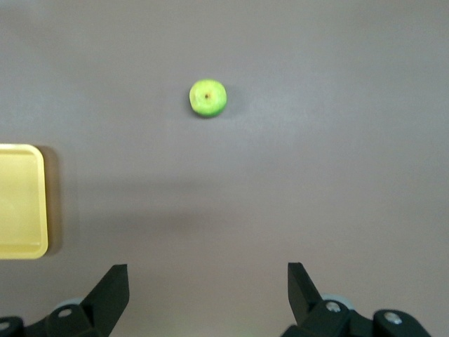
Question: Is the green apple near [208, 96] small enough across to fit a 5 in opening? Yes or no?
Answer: yes

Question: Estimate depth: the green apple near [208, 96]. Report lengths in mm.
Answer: roughly 561 mm

